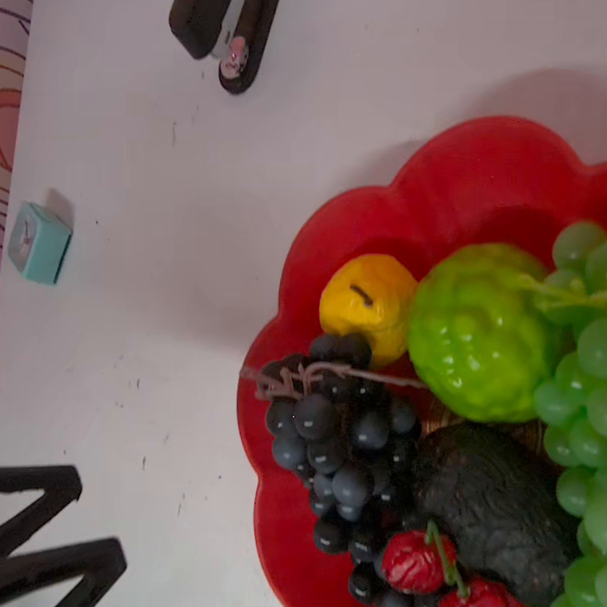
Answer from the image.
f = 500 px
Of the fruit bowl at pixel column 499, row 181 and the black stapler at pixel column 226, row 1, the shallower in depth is the fruit bowl.
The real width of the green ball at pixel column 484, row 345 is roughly 5.9cm.
